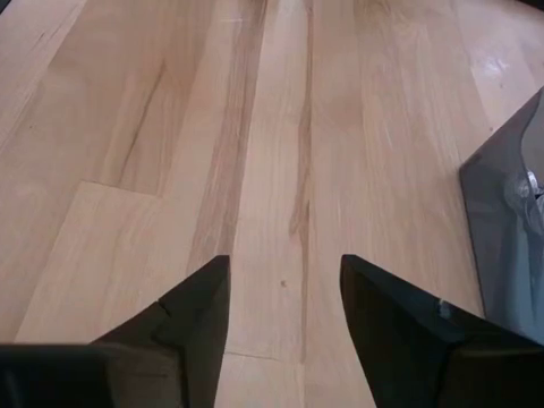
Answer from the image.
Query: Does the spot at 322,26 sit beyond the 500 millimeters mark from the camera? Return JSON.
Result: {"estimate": false}
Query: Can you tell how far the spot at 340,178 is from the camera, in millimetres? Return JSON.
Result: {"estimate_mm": 269}
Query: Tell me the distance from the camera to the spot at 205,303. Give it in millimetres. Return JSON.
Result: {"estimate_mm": 73}
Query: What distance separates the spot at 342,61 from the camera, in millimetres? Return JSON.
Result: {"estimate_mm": 340}
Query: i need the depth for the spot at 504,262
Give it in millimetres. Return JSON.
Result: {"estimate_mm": 269}
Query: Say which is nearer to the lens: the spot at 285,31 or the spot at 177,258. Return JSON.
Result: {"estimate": "spot at 177,258"}
